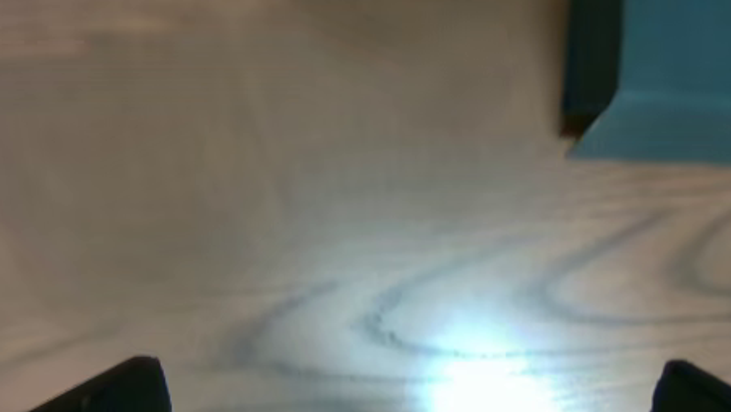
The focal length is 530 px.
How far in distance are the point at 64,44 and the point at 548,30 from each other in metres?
0.305

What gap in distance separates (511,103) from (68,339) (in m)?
0.331

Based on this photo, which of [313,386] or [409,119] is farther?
[313,386]

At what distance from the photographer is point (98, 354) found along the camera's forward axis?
367mm

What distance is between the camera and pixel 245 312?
1.164ft

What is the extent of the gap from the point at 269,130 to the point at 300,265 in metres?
0.089

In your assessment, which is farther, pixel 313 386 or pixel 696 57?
pixel 313 386

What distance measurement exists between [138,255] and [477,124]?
23.6 cm

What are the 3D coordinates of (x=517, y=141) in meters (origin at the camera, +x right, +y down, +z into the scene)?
(0.097, -0.041, 0.328)

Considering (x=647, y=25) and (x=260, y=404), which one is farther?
(x=260, y=404)

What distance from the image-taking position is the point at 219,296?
0.355 meters

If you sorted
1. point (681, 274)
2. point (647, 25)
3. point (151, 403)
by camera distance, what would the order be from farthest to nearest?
point (681, 274), point (647, 25), point (151, 403)

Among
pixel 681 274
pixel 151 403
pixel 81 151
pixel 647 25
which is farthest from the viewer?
pixel 81 151

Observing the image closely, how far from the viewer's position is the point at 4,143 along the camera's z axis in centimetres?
35.6

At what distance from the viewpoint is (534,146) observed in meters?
0.327

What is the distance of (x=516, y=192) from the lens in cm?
33.1

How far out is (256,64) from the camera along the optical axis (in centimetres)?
33.6

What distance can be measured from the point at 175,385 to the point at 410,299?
6.65 inches

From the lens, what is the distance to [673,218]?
325 mm

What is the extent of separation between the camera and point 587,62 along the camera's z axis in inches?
11.18

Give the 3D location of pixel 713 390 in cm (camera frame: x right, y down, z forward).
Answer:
(5.3, 2.8, 7.5)

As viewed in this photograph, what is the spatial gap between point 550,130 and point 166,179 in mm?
248

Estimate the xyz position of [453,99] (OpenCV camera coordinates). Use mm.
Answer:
(56, -67, 328)
